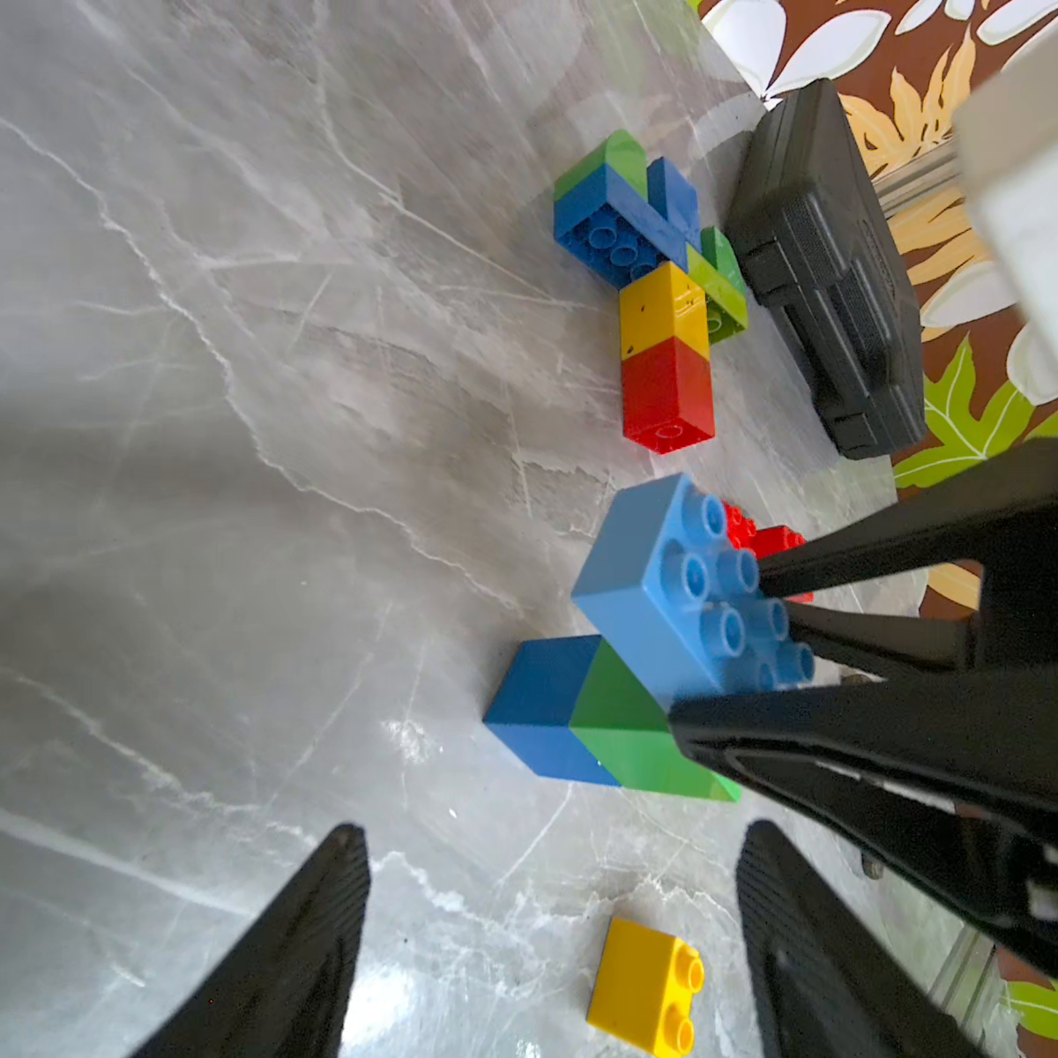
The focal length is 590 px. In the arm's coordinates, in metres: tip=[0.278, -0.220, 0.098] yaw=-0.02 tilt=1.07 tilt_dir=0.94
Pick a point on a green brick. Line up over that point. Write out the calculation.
Green brick: pixel (619, 721)
Where the gripper would land: (308, 817)
Error right in the picture ≈ 0.056 m
Error up in the picture ≈ 0.021 m
Picture right, in the arm's axes = (cos(yaw), sin(yaw)) = (cos(-0.02), sin(-0.02)) = (1.000, -0.020)
Picture up, in the arm's axes = (-sin(yaw), cos(yaw)) = (0.020, 1.000)
Move = error right · picture right + error up · picture up = 0.056 · (1.000, -0.020) + 0.021 · (0.020, 1.000) = (0.056, 0.020) m
Target = tip + move = (0.278, -0.220) + (0.056, 0.020) = (0.334, -0.200) m
Distance to move = √(0.056² + 0.020²) = 0.059 m
Lined up before moving (within 0.02 m)? 0.059 ≥ 0.02, so no
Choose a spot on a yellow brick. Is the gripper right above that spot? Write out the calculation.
Yellow brick: pixel (648, 967)
Where the gripper would land: (308, 817)
Error right in the picture ≈ 0.118 m
Error up in the picture ≈ -0.052 m
Picture right, in the arm's axes = (cos(yaw), sin(yaw)) = (cos(-0.02), sin(-0.02)) = (1.000, -0.020)
Picture up, in the arm's axes = (-sin(yaw), cos(yaw)) = (0.020, 1.000)
Move = error right · picture right + error up · picture up = 0.118 · (1.000, -0.020) + (-0.052) · (0.020, 1.000) = (0.117, -0.054) m
Target = tip + move = (0.278, -0.220) + (0.117, -0.054) = (0.395, -0.274) m
Distance to move = √(0.117² + (-0.054)²) = 0.129 m
Lined up (within 0.02 m)? 0.129 ≥ 0.02, so no
